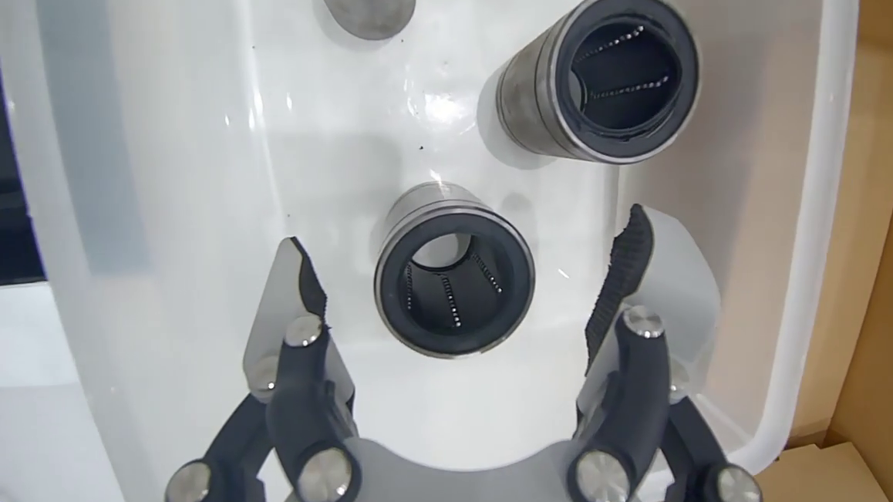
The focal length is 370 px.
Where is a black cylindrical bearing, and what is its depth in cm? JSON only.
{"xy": [608, 86], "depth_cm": 14.1}
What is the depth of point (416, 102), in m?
0.169
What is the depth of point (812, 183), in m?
0.099
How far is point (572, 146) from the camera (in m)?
0.112
